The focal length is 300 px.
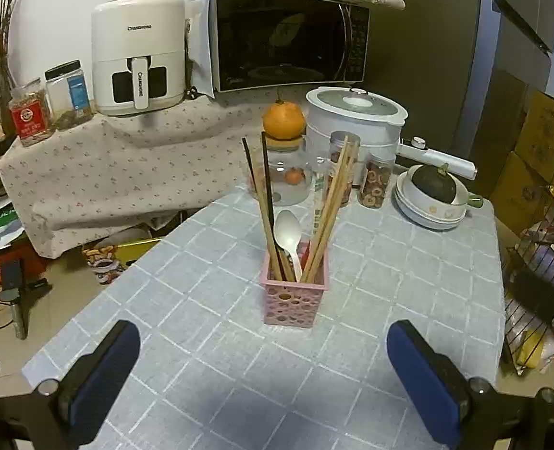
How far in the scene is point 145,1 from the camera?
457 mm

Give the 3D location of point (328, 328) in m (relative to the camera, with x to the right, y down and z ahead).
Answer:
(0.073, 0.143, 0.387)

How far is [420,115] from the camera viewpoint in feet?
2.733

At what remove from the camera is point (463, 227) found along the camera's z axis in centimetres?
57.2

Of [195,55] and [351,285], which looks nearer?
[351,285]

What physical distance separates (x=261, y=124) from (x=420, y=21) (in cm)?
61.7

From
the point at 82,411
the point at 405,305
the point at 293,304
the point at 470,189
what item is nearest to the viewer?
the point at 82,411

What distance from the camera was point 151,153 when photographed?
2.188 ft

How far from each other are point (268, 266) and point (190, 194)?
47.0 centimetres

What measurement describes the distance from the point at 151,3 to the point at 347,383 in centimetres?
78.4

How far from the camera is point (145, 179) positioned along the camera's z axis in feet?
2.238

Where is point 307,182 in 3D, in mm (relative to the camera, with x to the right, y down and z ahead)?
(68, -93, 643)

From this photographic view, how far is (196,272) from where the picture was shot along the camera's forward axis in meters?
0.451

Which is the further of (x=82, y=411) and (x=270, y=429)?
(x=270, y=429)

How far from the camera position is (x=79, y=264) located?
0.765m

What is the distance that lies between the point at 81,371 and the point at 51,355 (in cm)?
38.3

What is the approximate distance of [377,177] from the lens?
22.27 inches

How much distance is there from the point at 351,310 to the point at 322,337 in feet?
0.215

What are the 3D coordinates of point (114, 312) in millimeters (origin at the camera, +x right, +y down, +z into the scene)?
(-242, 129, 379)

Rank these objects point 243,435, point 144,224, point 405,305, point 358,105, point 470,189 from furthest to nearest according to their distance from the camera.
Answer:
1. point 470,189
2. point 144,224
3. point 358,105
4. point 405,305
5. point 243,435

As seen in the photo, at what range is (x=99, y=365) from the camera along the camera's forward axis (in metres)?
0.074

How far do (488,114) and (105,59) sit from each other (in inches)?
39.91
